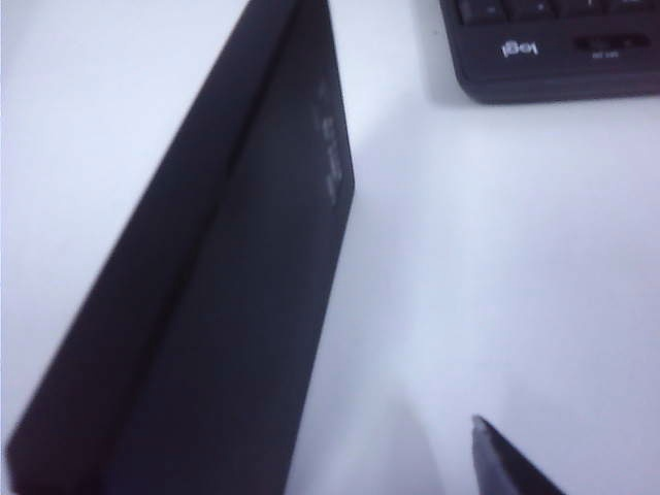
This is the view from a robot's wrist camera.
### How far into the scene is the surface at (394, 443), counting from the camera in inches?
4.8

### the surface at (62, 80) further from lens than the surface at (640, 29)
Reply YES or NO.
YES

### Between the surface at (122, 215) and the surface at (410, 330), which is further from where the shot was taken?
surface at (122, 215)

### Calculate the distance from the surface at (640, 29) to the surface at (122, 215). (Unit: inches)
8.3

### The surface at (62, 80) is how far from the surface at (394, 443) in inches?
8.9

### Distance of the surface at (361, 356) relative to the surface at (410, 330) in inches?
0.7

